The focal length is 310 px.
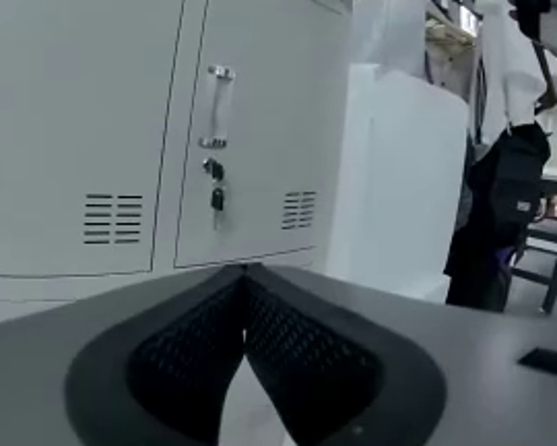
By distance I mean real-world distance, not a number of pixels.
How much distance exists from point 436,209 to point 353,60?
0.457 metres

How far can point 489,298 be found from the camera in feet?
4.355

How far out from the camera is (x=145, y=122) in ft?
1.069

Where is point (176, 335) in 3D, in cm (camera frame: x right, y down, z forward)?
(-2.6, 3.1, 8.2)

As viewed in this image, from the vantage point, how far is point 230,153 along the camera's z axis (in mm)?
412

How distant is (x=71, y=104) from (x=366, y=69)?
18.29 inches

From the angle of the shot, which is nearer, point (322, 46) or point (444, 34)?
point (322, 46)

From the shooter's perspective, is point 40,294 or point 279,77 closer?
point 40,294

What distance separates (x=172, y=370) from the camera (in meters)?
0.083

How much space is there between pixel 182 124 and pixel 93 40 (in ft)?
0.479

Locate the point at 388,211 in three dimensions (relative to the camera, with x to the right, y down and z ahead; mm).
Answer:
(216, -16, 618)

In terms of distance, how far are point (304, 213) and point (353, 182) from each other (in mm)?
106

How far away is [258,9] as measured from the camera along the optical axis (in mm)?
362

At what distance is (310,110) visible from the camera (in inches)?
18.89

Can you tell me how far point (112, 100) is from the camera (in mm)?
293

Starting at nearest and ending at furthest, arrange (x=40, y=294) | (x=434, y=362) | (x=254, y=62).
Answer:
(x=434, y=362), (x=40, y=294), (x=254, y=62)

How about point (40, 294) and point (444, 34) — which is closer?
point (40, 294)

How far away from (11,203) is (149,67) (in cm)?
21.8

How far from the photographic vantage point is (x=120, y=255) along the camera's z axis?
0.363 meters

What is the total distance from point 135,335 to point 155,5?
359mm

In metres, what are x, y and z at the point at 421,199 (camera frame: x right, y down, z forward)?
(0.326, -0.041, 0.701)

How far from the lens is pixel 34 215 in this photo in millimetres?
285

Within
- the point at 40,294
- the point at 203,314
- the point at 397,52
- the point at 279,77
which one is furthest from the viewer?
the point at 397,52
